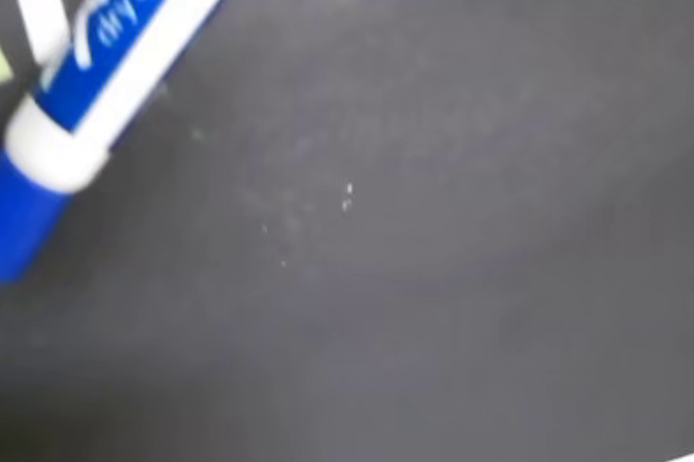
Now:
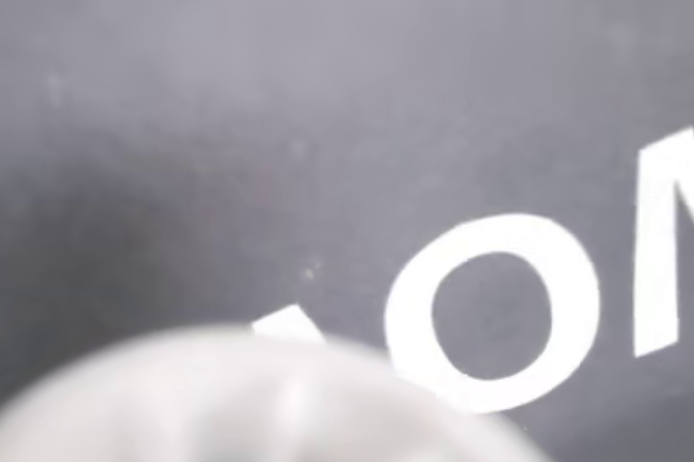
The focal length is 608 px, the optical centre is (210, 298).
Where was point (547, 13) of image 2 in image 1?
out of view
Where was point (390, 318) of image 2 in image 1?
out of view
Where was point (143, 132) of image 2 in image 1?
out of view
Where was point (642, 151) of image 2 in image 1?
out of view
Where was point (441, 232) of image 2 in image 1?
out of view
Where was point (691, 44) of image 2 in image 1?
out of view
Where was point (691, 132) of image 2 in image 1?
out of view
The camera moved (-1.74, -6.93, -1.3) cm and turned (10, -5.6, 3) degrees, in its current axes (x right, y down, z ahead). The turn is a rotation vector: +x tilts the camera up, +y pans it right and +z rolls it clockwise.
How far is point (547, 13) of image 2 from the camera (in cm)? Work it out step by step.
Same point in image 1: out of view, so can't triangulate
Depth by eye ≈ 9.1 cm
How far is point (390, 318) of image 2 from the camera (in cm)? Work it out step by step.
Same point in image 1: out of view, so can't triangulate
Depth by eye ≈ 11.3 cm
